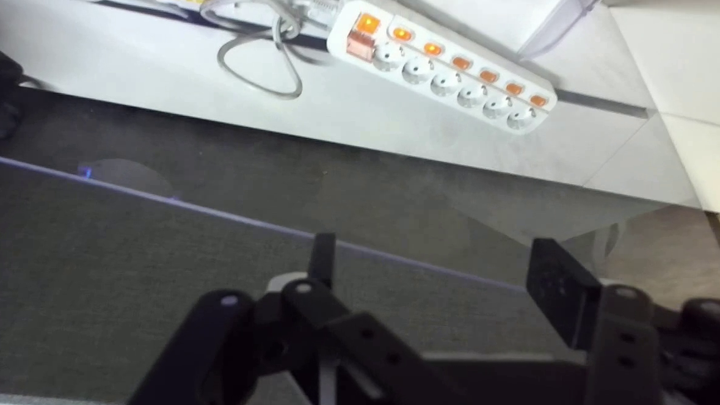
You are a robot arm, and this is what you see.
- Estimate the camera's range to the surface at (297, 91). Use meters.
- 0.592 m.
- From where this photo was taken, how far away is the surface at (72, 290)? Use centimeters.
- 50.5 cm.
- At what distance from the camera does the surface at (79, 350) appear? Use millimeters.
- 470 mm.
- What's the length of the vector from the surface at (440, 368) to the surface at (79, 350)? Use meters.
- 0.507 m.
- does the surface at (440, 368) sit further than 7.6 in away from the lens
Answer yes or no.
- No.
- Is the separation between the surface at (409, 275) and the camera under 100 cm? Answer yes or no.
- Yes.
